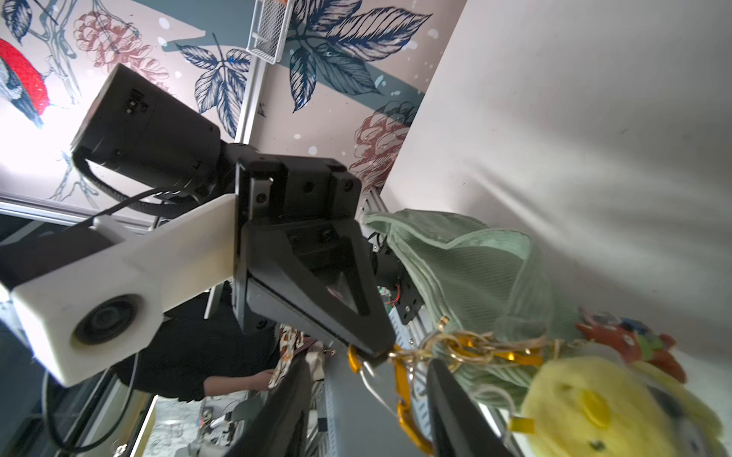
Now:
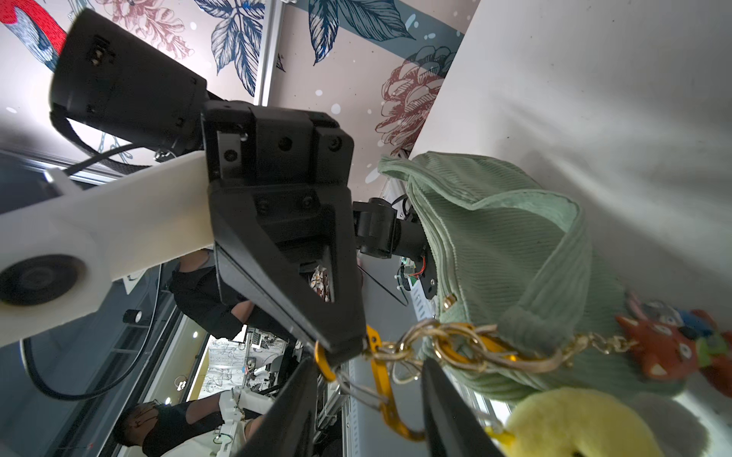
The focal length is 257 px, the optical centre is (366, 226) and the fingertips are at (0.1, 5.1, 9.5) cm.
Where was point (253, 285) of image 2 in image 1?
[291, 309]
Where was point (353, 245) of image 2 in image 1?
[369, 269]
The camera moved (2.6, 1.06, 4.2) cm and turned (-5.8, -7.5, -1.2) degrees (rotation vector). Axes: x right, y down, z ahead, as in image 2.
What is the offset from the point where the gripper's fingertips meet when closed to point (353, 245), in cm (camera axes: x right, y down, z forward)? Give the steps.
Same point in image 1: (369, 269)
Lens distortion: small
Without the rotation = (369, 269) rotated by (5.8, 7.5, 1.2) degrees = (402, 243)
Disparity in x = 402 - 353 = 49 px
Pixels from centre = 402 - 366 = 36 px
Depth = (focal length · move right - pixels from centre · move ahead) / disparity = (257 · 2.6 - 36 · 4.2) / 49 = (668.2 - 151.2) / 49 = 517 / 49 = 10.6 cm
Right of the camera = (x - centre x) · depth / focal length = (353 - 366) · 10.6 / 257 = -0.5 cm
Down from the camera = (y - centre y) · depth / focal length = (245 - 226) · 10.6 / 257 = 0.8 cm
Offset = (right, down, depth) - fingertips = (-0.5, 0.8, 10.6) - (0.1, 5.1, 9.5) = (-0.6, -4.3, 1.1) cm
Between the fingers? no
